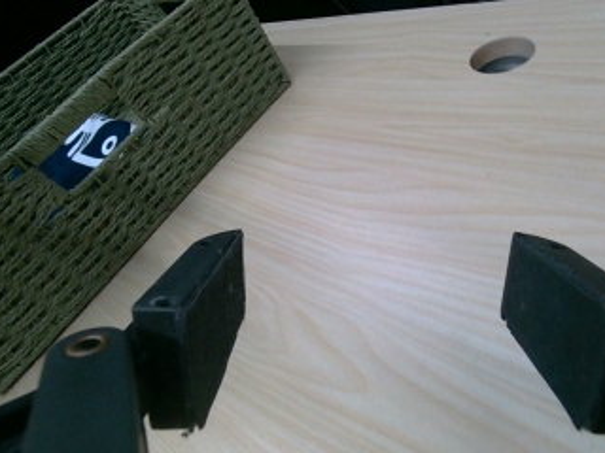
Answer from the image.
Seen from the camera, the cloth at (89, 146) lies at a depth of 410 mm.
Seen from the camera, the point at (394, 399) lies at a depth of 198 mm.
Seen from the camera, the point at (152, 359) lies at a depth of 68 mm.
